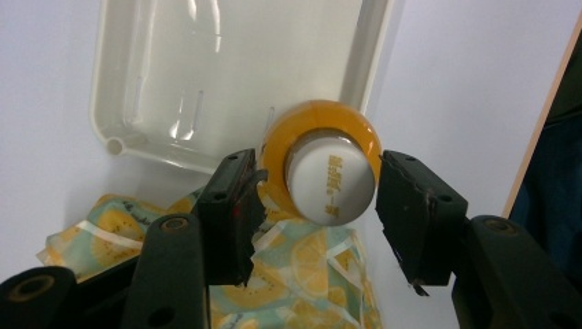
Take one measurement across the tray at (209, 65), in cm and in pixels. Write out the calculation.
True span ≈ 21.8 cm
Edge pixels: (94, 86), (369, 86)
Span in the image = 369 − 94 = 275 px
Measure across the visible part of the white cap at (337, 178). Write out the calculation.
True span ≈ 2.5 cm
Edge pixels: (292, 195), (370, 166)
Span in the image = √((370 − 292)² + (195 − 166)²) = 83 px
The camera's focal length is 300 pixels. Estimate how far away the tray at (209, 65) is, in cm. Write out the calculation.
Distance = focal length × true span ÷ span in the image = 300 × 21.8 ÷ 275 = 23.8 cm
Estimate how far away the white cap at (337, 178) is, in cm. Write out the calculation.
Distance = focal length × true span ÷ span in the image = 300 × 2.5 ÷ 83 = 9.0 cm
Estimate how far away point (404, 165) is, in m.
0.093
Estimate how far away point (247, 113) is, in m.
0.259
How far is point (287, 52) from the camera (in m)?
0.250
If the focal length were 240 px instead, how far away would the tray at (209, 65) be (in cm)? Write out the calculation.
Distance = focal length × true span ÷ span in the image = 240 × 21.8 ÷ 275 = 19.0 cm
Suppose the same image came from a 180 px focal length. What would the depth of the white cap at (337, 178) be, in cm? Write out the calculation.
Distance = focal length × true span ÷ span in the image = 180 × 2.5 ÷ 83 = 5.4 cm
